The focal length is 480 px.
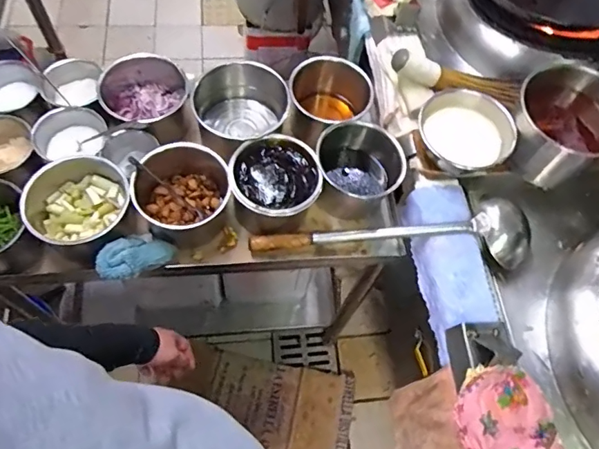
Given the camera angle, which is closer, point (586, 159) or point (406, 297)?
point (586, 159)

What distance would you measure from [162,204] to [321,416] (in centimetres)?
89.6

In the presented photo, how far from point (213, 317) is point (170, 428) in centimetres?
99.1

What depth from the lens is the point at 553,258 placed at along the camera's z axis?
90.7 centimetres

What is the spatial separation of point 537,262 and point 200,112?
2.358 ft

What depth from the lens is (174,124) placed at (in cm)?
90.6

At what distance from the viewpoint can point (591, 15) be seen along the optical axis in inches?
48.03

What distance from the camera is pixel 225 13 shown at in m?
2.21

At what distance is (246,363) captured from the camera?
1.48 m

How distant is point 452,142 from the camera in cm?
88.9

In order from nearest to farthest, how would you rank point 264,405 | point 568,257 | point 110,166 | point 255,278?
point 110,166 → point 568,257 → point 255,278 → point 264,405

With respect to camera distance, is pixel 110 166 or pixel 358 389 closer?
pixel 110 166

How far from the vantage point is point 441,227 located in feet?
2.77

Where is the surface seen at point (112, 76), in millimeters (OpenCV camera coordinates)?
(-356, -282, 905)

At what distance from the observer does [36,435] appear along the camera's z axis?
23.7 centimetres

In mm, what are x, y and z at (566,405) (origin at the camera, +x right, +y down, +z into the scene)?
(431, 292, 772)

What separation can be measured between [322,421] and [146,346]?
882 mm

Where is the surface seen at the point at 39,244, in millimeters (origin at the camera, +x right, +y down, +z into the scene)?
(-414, 33, 760)

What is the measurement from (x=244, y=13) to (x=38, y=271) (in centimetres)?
118.0

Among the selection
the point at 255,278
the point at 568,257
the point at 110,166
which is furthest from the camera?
the point at 255,278

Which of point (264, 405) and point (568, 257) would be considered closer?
point (568, 257)

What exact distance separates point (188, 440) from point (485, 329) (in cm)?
54.7

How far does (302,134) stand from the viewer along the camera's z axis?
911mm
